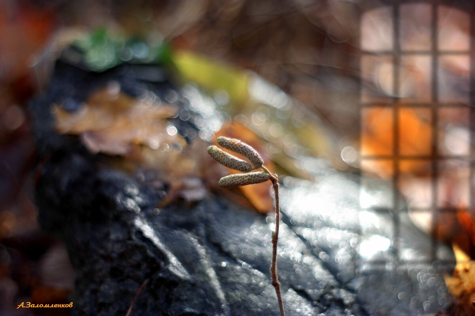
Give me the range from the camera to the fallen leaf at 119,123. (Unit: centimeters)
41.5 cm
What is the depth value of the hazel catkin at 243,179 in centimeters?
25.8 cm
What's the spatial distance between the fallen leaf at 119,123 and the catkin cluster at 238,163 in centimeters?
17.9 cm
